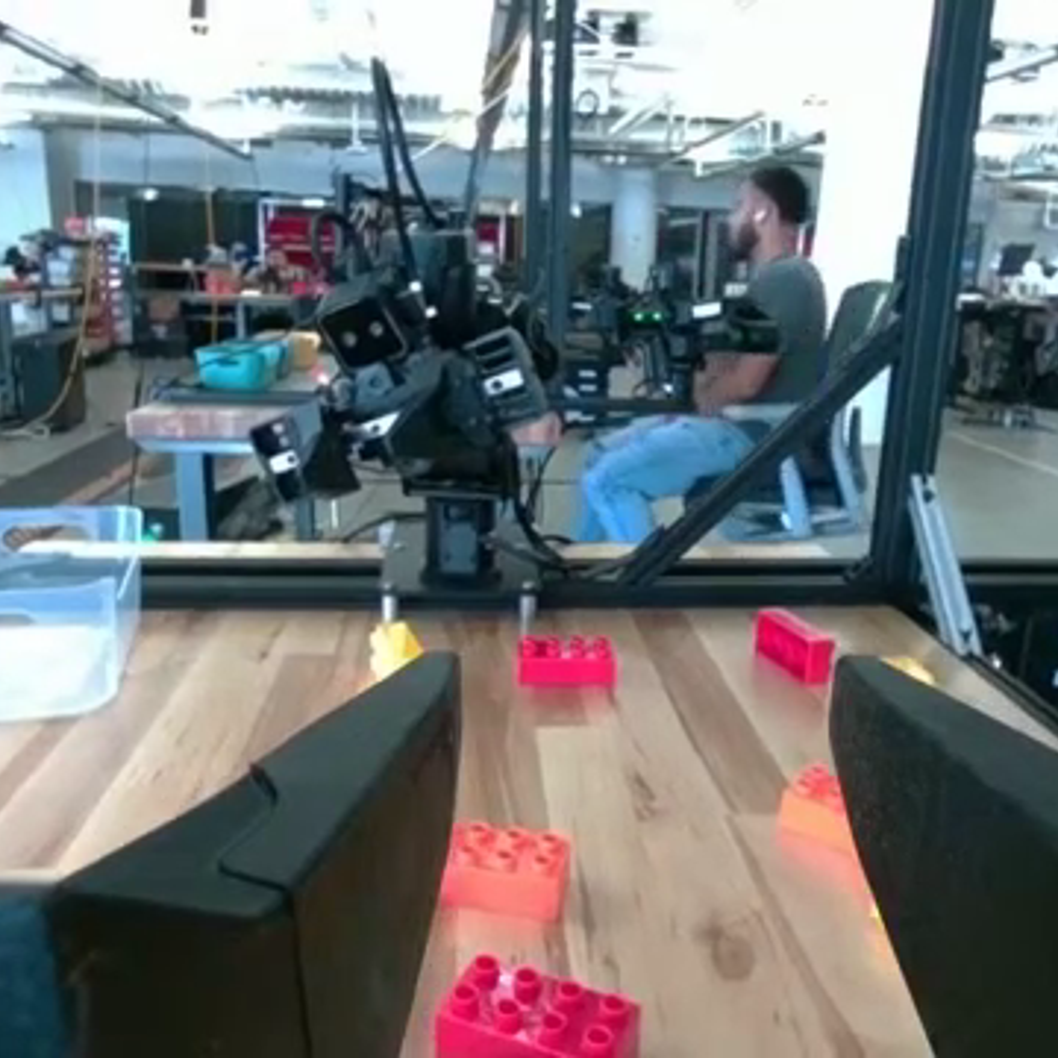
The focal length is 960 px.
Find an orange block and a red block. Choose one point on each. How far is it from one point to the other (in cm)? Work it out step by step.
Orange block: at (815, 818), depth: about 46.5 cm
Red block: at (521, 1012), depth: about 32.1 cm
Difference in the image plane: about 13.7 cm
Depth difference = 46.5 - 32.1 = 14.4 cm
Total distance = sqrt(difference in the image plane^2 + depth difference^2) = sqrt(13.7^2 + 14.4^2) = 19.9 cm
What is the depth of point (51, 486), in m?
4.172
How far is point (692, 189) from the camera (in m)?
4.388
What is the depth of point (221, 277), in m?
4.568
